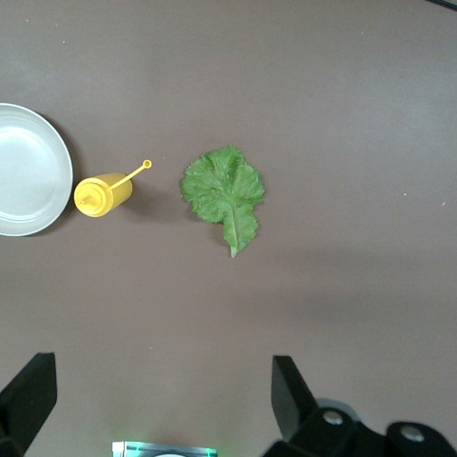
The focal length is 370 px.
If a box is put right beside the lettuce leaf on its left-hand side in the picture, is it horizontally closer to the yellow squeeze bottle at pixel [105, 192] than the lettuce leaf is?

yes

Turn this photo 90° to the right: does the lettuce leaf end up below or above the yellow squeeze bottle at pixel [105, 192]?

below

